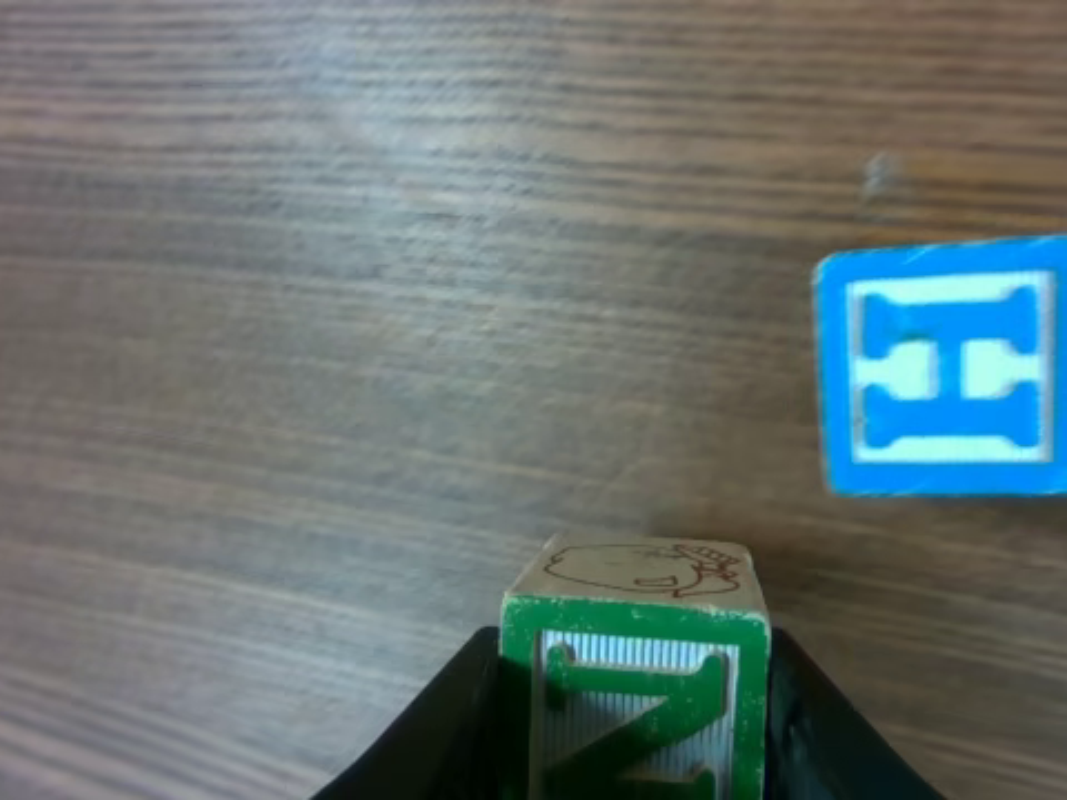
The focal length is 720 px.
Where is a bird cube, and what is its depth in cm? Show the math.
Pixel: (632, 614)
Edge pixels: (503, 668), (765, 668)
Apparent span = 765 - 503 = 262 px
Actual span ≈ 2.9 cm
Distance from the camera = focal length * actual span / apparent span = 720 * 2.9 / 262 = 8.0 cm
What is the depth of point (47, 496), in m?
0.164
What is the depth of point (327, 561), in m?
0.147
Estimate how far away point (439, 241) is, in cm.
13.2
